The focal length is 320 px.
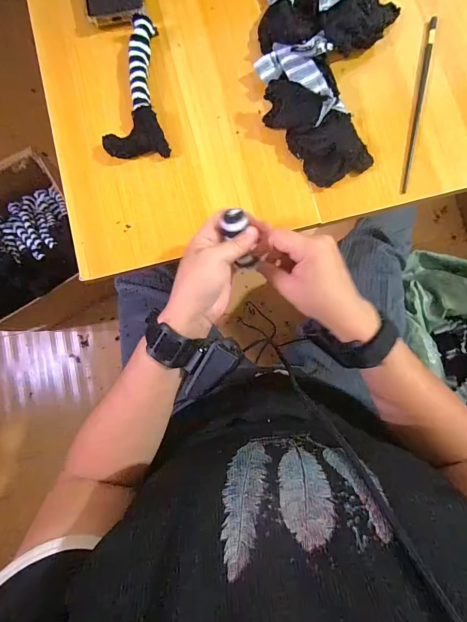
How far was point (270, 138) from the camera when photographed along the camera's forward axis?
40.0 cm

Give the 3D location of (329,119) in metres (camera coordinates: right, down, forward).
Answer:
(0.113, -0.224, 0.379)

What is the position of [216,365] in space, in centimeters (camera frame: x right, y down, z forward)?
(-1.6, 5.2, 31.0)

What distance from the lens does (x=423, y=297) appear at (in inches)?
27.03

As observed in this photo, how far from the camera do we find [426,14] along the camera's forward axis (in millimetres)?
407

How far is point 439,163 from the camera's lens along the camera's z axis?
0.392 m

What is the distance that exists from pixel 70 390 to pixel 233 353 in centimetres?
75.3

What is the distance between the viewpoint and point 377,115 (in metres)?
0.401

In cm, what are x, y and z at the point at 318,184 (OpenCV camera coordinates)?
(10.4, -15.5, 39.5)

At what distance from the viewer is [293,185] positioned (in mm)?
397

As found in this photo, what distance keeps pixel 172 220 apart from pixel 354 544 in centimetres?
35.3

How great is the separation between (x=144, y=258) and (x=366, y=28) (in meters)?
0.382

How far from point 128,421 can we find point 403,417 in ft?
0.934

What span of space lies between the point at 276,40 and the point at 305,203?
0.674 ft

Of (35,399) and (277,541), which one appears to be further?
(35,399)

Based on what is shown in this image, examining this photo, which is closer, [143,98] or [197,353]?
[197,353]

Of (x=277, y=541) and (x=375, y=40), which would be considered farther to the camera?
(x=375, y=40)

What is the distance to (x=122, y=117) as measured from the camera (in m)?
0.408

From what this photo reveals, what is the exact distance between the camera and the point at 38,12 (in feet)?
1.350

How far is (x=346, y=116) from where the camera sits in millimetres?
384

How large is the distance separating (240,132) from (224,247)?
190 mm

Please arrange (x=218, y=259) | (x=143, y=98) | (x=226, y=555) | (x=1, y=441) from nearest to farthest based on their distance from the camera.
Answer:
(x=226, y=555)
(x=218, y=259)
(x=143, y=98)
(x=1, y=441)

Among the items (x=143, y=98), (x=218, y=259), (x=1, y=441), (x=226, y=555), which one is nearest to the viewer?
(x=226, y=555)
